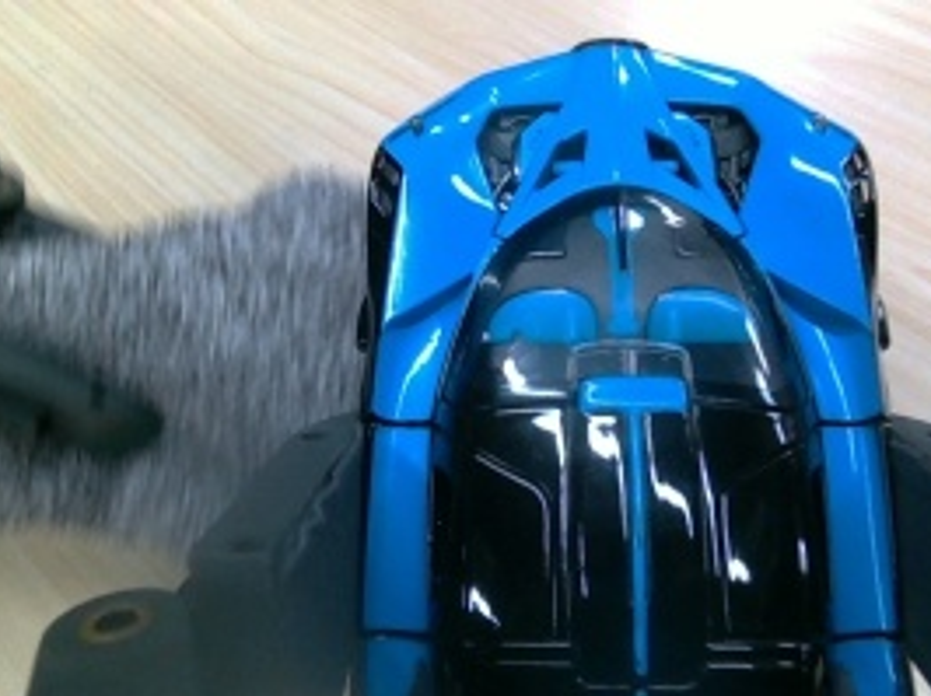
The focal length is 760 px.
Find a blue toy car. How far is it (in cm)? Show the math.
Position in the image: (635, 680)
Edges: (369, 440), (883, 440)
Apparent size = 883 - 369 = 514 px
Real size ≈ 5.3 cm
Distance from the camera = focal length · real size / apparent size = 760 · 5.3 / 514 = 7.8 cm
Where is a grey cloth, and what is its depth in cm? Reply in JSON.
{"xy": [201, 306], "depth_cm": 13.9}
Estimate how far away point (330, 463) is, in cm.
7.6
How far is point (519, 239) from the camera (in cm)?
8.6
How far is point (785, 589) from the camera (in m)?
0.07
